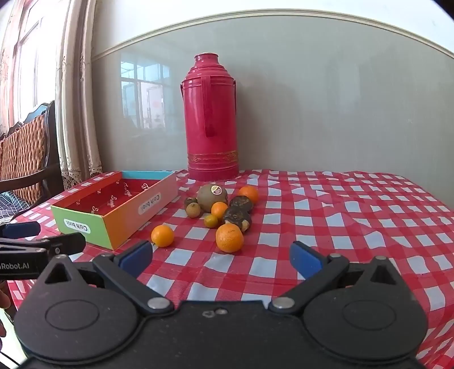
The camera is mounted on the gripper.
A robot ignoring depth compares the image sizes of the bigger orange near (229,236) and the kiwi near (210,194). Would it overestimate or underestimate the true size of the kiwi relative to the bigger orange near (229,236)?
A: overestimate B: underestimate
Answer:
B
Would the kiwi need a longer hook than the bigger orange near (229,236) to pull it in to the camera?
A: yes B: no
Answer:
A
